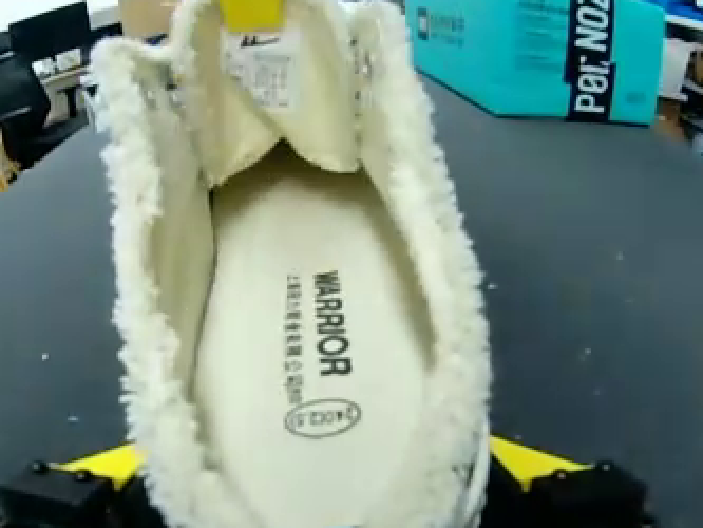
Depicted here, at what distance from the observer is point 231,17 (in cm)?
10.8

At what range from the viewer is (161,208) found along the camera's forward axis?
0.311 ft

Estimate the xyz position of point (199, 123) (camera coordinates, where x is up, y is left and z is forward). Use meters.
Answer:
(0.042, 0.045, 0.123)

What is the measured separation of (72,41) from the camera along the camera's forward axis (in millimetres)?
2384

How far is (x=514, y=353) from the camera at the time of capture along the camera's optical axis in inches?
5.61

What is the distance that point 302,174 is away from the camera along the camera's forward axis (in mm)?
150

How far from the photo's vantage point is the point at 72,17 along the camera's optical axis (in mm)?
2287

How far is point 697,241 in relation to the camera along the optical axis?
7.99 inches

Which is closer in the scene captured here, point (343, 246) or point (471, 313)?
point (471, 313)

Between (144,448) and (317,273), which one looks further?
(317,273)

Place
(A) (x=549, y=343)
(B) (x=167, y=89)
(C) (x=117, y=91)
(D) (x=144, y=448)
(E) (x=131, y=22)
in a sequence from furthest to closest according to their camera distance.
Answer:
(E) (x=131, y=22) > (A) (x=549, y=343) > (B) (x=167, y=89) > (C) (x=117, y=91) > (D) (x=144, y=448)

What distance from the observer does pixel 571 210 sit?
23.1cm

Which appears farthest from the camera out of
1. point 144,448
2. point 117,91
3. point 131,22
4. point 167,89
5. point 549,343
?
point 131,22

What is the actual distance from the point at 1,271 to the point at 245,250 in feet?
0.61

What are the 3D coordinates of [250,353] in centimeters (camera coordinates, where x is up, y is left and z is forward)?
(-2.2, 2.5, 10.5)

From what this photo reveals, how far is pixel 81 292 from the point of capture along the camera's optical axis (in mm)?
180

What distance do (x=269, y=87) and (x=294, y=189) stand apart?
36mm

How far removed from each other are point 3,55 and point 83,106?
66.9cm

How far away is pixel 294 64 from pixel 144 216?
6.2 cm

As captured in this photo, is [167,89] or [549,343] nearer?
[167,89]

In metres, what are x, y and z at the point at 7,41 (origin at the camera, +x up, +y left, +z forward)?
(1.383, 2.037, 1.813)

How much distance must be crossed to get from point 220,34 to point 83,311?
0.13 meters

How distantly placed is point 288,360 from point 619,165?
1.044ft
